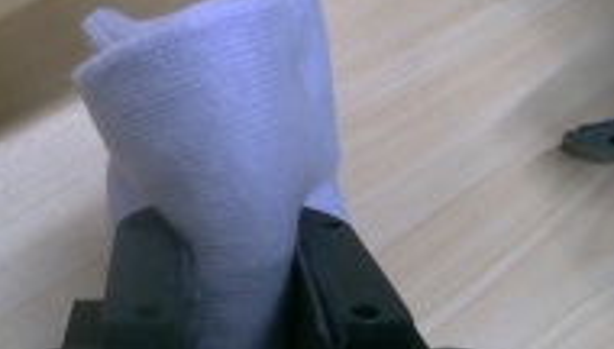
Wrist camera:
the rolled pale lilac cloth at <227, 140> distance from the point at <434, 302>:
5.2 inches.
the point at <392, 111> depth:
8.3 inches.
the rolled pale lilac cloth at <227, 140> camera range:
3.3 inches.
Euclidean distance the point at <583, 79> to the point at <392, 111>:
2.9 inches.
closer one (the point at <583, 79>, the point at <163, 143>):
The point at <163, 143>.
